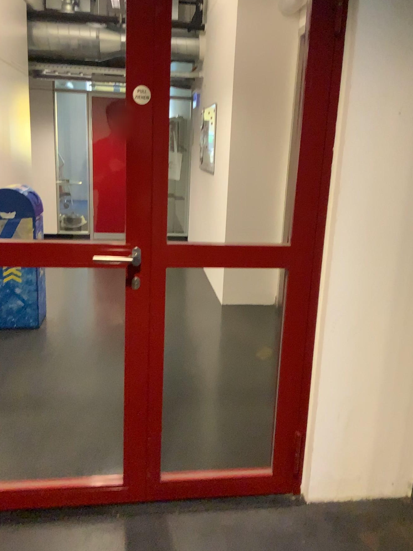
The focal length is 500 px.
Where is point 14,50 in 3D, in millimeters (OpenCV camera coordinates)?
(-1836, -2159, 4780)

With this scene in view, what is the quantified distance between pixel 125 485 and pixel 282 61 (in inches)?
142

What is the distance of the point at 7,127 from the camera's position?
15.1 feet

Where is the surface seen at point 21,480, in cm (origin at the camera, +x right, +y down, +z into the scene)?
(-75, 84, 208)

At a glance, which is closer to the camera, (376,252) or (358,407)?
(376,252)

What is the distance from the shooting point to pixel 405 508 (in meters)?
2.13

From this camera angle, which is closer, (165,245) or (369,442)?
(165,245)

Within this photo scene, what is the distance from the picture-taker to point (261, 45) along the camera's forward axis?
4249 mm

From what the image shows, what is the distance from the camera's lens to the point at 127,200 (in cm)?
179

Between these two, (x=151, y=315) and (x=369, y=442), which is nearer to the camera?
(x=151, y=315)

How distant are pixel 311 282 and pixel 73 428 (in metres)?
1.50

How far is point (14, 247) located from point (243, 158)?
3033mm

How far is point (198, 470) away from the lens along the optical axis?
85.7 inches

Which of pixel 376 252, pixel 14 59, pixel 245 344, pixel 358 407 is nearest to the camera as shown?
pixel 376 252

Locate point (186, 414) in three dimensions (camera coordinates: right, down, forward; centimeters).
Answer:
(-11, 78, 282)

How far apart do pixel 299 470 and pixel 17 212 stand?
9.37 ft

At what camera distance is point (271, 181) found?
451 cm

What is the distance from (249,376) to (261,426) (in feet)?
2.02

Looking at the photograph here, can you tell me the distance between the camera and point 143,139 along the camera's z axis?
1725 millimetres

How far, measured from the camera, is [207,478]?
2.13 m

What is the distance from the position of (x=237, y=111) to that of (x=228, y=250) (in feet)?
9.16

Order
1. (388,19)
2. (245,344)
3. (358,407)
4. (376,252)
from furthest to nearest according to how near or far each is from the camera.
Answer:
(245,344) → (358,407) → (376,252) → (388,19)

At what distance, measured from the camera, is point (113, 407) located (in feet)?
9.45
